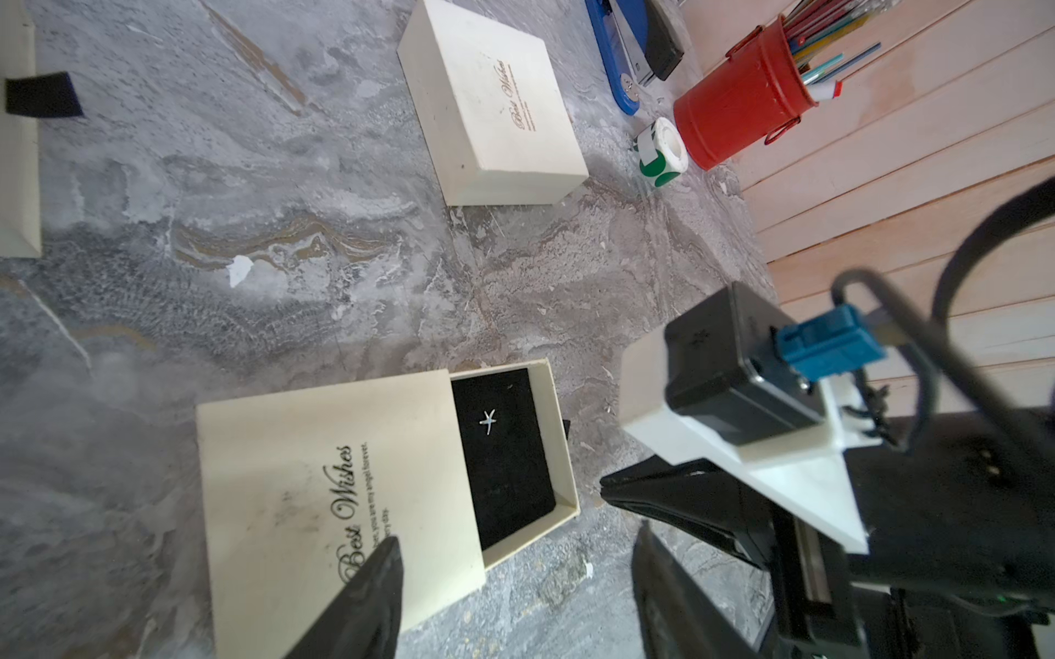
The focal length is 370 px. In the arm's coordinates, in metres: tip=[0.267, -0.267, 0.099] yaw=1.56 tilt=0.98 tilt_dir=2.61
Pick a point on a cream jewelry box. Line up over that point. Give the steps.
Cream jewelry box: pixel (320, 501)
Spot straight below the gripper: (438, 527)
Offset right in the image ≈ -0.039 m
Offset up in the image ≈ 0.010 m
Image right, in the arm's axes = (cos(yaw), sin(yaw)) = (cos(1.56), sin(1.56)) = (0.011, 1.000)
Image up, in the arm's axes = (-sin(yaw), cos(yaw)) = (-1.000, 0.011)
Move = offset right × image right + offset up × image up = -0.039 × (0.011, 1.000) + 0.010 × (-1.000, 0.011) = (-0.010, -0.039) m
Target = tip + move = (0.267, -0.267) + (-0.010, -0.039) = (0.257, -0.306) m
Length of the move = √((-0.010)² + (-0.039)²) = 0.040 m
Already lined up (within 0.02 m)? 0.040 ≥ 0.02, so no
